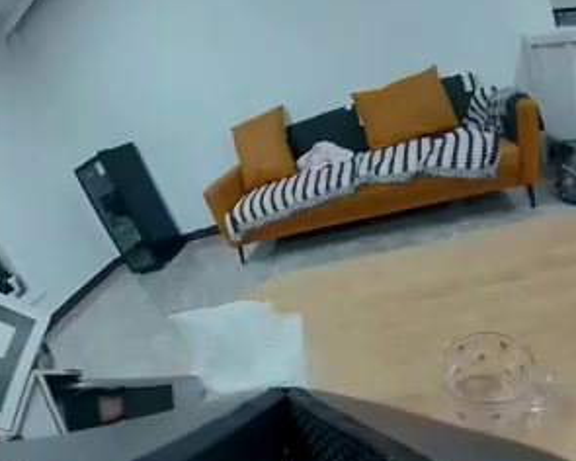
Q: Who is nearer to the camera, the spot at pixel (221, 258) or the spot at pixel (448, 28)? Return JSON.
A: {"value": "spot at pixel (448, 28)"}
Q: The spot at pixel (385, 57) is how far from the camera? (Unit: metres) Roughly is fine. Return JSON.
A: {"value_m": 1.6}
Q: What is the distance between the camera and the spot at pixel (34, 94)? (Unit: metres) Roughly is fine. Return JSON.
A: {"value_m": 2.2}
Q: So which is further, the spot at pixel (301, 92) or the spot at pixel (149, 167)? Return JSON.
A: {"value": "spot at pixel (149, 167)"}
Q: I'd like the distance from the camera to the spot at pixel (491, 215). (Unit: metres) Roughly is fine. Return JSON.
A: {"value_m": 1.3}
